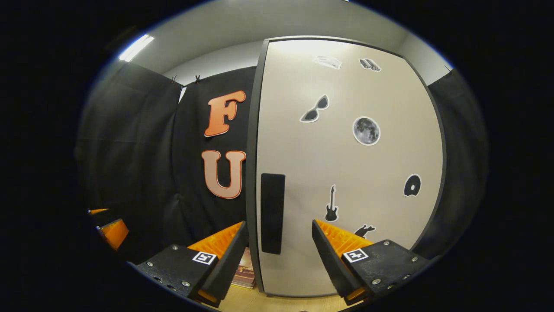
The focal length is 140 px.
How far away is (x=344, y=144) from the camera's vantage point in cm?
17.4

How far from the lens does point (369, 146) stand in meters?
0.166

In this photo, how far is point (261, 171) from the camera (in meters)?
0.195

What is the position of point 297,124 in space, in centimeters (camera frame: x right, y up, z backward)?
(2.7, 5.6, -18.7)

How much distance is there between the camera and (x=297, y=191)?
0.185 meters

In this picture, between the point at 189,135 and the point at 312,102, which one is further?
the point at 189,135

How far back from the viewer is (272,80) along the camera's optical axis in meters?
0.195

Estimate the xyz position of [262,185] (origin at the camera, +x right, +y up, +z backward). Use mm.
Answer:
(-22, -41, -191)

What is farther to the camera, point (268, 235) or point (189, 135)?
point (189, 135)

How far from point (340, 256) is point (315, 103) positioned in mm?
205

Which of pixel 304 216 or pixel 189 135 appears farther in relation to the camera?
pixel 189 135

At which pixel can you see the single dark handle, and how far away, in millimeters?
(272,212), 186 millimeters

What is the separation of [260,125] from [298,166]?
8.7 centimetres

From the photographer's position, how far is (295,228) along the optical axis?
7.23 inches

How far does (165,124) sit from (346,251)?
88.9cm

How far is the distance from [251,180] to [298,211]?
0.278ft

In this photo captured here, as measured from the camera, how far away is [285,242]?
0.607 ft

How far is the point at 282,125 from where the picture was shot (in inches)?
7.52
